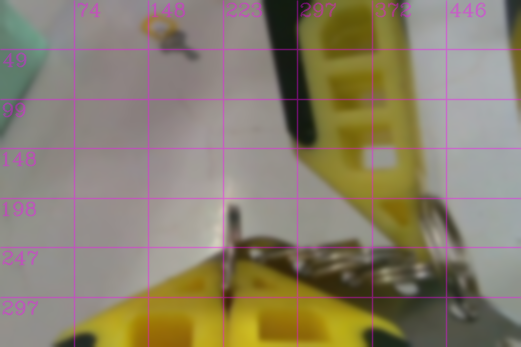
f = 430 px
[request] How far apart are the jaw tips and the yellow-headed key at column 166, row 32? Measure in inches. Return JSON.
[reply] {"estimate_in": 13.1}
